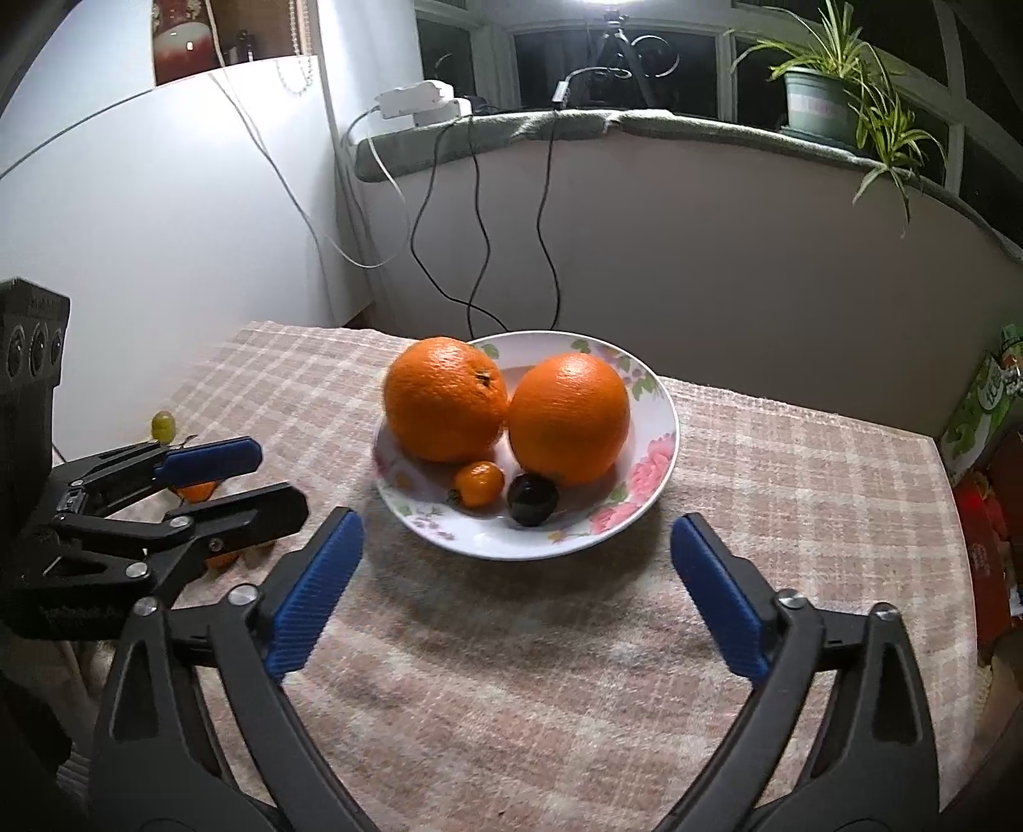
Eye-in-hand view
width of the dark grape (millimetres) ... 25
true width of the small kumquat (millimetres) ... 27
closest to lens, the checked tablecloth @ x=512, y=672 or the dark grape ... checked tablecloth
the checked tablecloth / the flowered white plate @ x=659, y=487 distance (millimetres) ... 112
